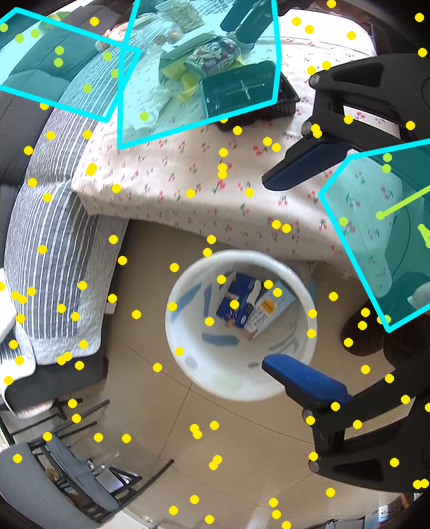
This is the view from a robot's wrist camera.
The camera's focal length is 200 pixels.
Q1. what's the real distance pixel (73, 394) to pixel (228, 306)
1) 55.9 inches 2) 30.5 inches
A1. 1)

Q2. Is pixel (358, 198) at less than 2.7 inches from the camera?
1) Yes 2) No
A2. 2)

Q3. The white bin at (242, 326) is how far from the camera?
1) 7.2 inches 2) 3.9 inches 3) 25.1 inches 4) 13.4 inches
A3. 4)

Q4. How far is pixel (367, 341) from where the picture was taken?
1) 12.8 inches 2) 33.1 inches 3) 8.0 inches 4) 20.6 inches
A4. 1)

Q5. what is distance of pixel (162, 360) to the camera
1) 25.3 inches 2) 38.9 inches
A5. 1)

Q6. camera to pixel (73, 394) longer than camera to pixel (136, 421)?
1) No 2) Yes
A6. 2)

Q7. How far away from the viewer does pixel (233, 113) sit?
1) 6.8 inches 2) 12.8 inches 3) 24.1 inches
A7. 1)

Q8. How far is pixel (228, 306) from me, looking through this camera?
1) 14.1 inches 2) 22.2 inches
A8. 1)

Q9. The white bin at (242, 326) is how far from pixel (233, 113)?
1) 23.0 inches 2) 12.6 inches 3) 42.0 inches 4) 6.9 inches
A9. 2)

